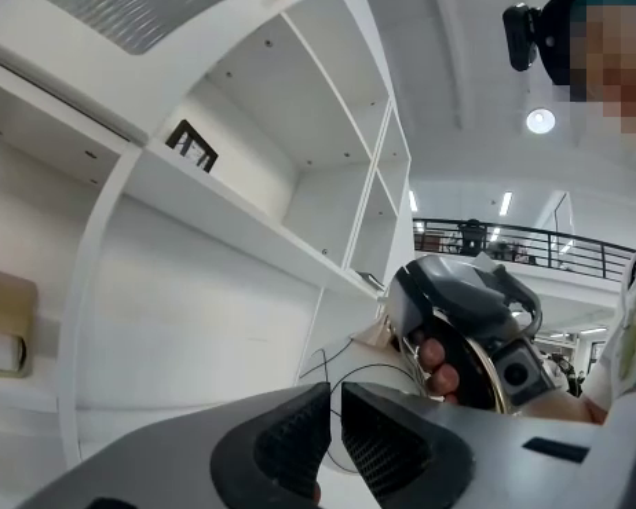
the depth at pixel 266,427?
0.057m
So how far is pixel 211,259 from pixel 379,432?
0.484m
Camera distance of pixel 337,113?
0.425m
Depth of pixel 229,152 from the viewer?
0.469m
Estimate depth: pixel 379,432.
0.064m
